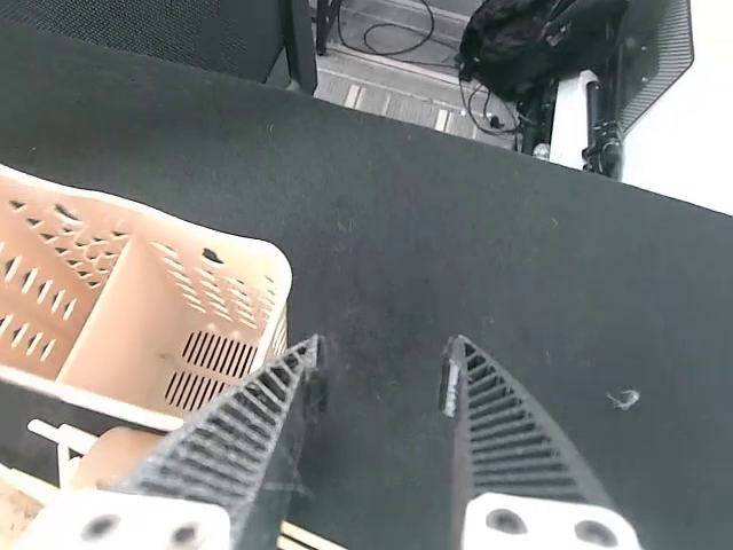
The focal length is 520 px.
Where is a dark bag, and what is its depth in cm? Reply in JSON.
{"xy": [520, 45], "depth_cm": 96.6}
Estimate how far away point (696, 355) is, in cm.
36.5
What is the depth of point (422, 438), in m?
0.333
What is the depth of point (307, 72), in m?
0.660
